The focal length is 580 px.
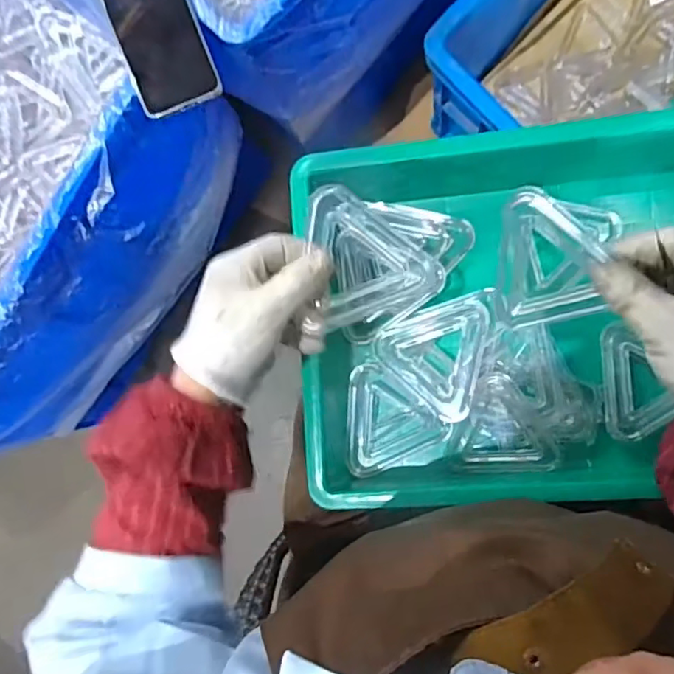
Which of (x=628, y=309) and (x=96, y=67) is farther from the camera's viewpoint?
(x=96, y=67)

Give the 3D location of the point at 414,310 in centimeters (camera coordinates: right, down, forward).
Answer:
(6.7, -1.8, 49.2)

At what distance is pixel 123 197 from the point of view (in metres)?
0.649

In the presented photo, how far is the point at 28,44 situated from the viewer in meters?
0.859

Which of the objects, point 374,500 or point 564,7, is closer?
point 374,500

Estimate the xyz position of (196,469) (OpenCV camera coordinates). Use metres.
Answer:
(-0.083, 0.083, 0.349)

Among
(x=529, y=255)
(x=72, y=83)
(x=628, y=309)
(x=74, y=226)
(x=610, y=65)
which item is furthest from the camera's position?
(x=610, y=65)

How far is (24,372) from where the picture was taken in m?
0.673

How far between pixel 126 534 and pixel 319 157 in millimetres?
306

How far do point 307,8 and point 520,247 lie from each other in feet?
1.094

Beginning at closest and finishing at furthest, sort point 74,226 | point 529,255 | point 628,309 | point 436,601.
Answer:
point 436,601 → point 628,309 → point 529,255 → point 74,226

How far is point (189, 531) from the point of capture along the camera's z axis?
0.371 meters

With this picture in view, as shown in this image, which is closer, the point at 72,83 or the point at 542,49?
the point at 72,83

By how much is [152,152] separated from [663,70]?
718 millimetres

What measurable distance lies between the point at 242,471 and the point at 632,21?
35.99 inches

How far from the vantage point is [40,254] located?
637 mm

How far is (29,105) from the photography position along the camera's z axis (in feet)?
2.683

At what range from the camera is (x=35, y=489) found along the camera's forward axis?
1.166m

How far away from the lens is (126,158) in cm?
64.1

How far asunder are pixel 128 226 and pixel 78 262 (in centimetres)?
6.5

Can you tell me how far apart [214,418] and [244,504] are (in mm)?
558

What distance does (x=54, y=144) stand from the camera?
2.681ft

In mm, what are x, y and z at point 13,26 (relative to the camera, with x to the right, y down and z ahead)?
(-411, -388, 860)
